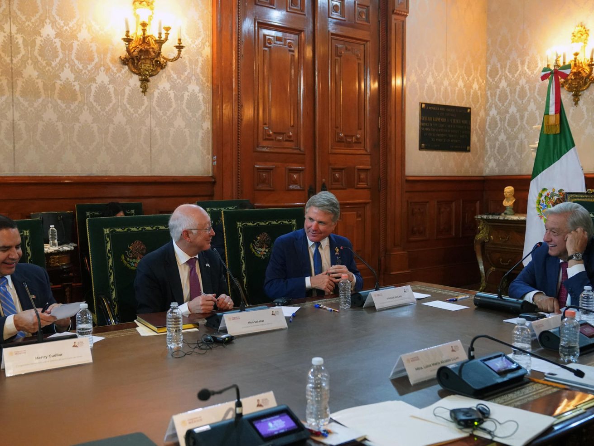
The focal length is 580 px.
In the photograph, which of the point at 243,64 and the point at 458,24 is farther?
the point at 458,24

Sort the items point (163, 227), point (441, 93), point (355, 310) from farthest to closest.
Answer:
1. point (441, 93)
2. point (163, 227)
3. point (355, 310)

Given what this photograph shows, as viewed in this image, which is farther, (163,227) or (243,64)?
(243,64)

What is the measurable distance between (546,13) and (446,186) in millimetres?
2054

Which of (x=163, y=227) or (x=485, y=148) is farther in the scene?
(x=485, y=148)

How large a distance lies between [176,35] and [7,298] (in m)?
3.08

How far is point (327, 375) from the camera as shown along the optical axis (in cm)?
139

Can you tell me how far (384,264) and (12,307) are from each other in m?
4.39

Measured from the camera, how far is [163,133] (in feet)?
15.9

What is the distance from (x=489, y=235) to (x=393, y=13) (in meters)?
2.50

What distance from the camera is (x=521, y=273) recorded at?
9.80ft

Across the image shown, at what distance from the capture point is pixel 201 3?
4958 millimetres

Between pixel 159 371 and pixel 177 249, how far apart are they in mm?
1175

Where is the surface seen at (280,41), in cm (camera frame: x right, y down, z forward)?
(-16, -169, 544)

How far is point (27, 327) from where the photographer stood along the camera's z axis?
1983mm

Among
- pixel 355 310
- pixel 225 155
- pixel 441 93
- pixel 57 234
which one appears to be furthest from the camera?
pixel 441 93

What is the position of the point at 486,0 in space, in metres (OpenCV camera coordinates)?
(2.21, -2.60, 6.88)

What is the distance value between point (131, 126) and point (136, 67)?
468mm

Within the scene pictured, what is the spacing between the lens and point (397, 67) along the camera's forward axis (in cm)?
615

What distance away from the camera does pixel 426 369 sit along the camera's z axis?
1.65 metres

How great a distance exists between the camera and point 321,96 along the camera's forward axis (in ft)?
18.6

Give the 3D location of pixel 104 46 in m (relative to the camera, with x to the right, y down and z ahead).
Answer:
(-1.50, -1.38, 4.53)

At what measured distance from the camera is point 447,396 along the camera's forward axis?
4.98ft
